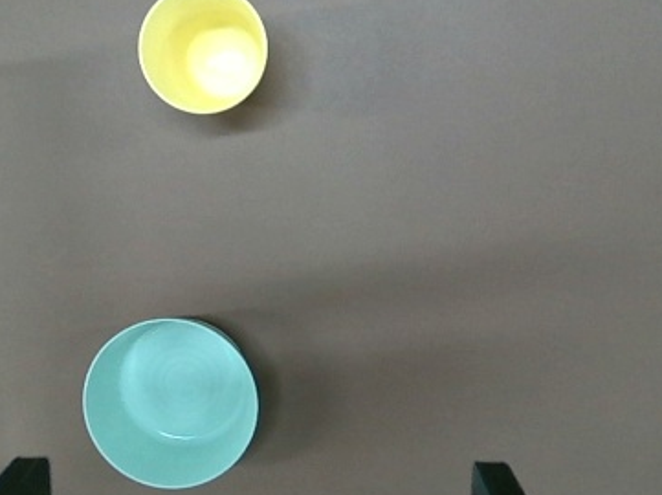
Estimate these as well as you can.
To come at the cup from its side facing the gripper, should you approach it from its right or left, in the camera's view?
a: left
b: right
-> b
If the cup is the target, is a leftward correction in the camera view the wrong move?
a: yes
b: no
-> b
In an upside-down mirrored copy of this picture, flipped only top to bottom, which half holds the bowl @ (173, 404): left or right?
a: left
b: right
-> a
